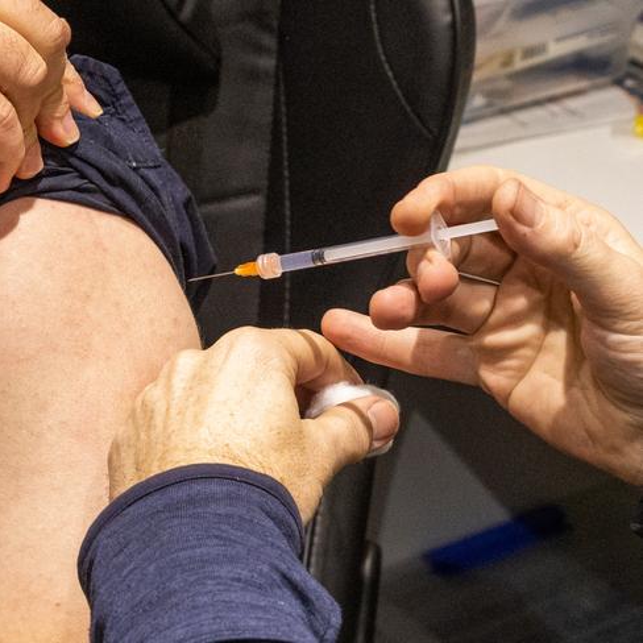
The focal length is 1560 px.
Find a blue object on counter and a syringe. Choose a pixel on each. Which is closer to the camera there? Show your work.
Blue object on counter: at (498, 542), depth: about 117.3 cm
Syringe: at (357, 249), depth: about 79.8 cm
Compare the depths: 79.8 < 117.3
Closer: syringe
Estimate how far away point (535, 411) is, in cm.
85.5
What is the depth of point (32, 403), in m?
0.760
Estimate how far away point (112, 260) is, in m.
0.786
